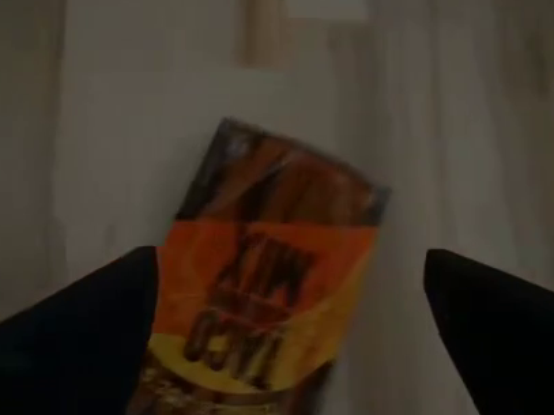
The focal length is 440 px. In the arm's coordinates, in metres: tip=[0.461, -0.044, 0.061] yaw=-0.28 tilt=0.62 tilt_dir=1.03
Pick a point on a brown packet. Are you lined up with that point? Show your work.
Brown packet: at (266, 249)
Where the gripper would land if lowered vertically: (257, 273)
Gap right in the image ~ 0.004 m
Gap up in the image ~ 0.009 m
Image right, in the arm's axes = (cos(yaw), sin(yaw)) = (cos(-0.28), sin(-0.28)) = (0.961, -0.276)
Image up, in the arm's axes = (-sin(yaw), cos(yaw)) = (0.276, 0.961)
Move = gap right * image right + gap up * image up = 0.004 * (0.961, -0.276) + 0.009 * (0.276, 0.961) = (0.006, 0.008) m
New position = tip + move = (0.461, -0.044) + (0.006, 0.008) = (0.467, -0.036) m
Distance to move = sqrt(0.006**2 + 0.008**2) = 0.010 m
Lined up (within 0.02 m)? 0.010 < 0.02, so yes
